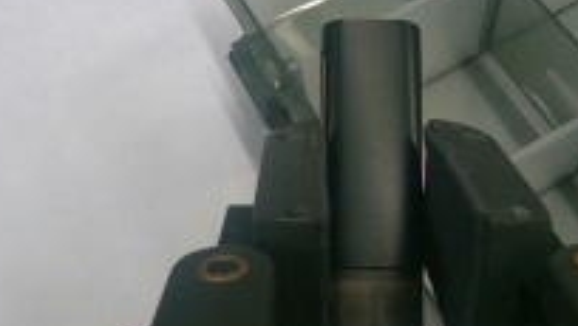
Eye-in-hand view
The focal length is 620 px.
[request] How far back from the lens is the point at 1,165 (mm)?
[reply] 206 mm
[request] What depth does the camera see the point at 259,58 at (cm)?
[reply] 16.3 cm
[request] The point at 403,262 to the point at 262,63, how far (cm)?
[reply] 8.0 cm
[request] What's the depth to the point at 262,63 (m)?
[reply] 0.162 m
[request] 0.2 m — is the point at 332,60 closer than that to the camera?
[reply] yes
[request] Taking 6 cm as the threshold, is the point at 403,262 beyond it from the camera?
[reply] yes
